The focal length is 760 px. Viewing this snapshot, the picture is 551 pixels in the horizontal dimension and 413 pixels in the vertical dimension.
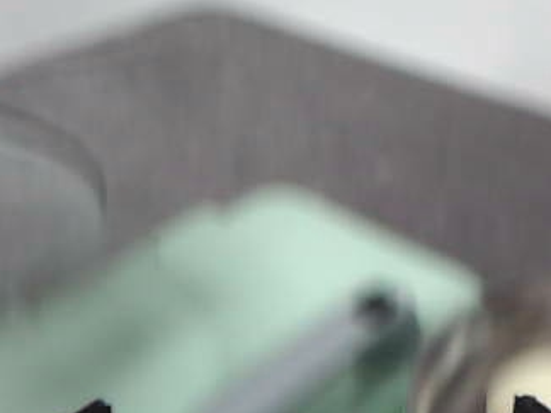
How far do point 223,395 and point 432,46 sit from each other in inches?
23.83

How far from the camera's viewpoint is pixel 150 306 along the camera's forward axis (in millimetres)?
388

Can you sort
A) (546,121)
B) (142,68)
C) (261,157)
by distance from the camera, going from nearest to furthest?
(261,157), (546,121), (142,68)

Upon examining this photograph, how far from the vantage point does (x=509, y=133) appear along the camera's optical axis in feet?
2.353

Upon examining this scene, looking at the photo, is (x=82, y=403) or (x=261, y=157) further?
(x=261, y=157)

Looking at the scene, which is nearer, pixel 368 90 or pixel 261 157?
pixel 261 157

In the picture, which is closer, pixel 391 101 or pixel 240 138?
pixel 240 138

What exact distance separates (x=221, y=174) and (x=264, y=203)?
0.201 metres

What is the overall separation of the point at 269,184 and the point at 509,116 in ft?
0.860

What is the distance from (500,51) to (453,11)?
2.53 inches

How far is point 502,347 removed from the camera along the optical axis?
0.306 metres

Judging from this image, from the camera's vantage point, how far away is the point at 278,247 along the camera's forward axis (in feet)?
1.402

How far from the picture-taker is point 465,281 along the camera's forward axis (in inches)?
15.80

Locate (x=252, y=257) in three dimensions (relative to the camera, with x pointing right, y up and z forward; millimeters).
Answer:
(-13, -28, 420)

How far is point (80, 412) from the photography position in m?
0.116

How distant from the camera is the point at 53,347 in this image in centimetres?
36.7

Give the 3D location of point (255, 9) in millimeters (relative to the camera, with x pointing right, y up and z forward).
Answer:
(-23, 240, 948)

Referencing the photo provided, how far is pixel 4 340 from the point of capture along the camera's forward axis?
37.3 centimetres

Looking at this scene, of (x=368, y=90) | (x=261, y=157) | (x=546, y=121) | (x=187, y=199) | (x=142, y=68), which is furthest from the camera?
(x=142, y=68)

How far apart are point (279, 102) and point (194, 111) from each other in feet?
0.280

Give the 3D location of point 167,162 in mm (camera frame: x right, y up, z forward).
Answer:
(-94, 39, 680)

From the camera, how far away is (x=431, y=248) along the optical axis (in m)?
0.568

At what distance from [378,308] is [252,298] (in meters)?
0.085
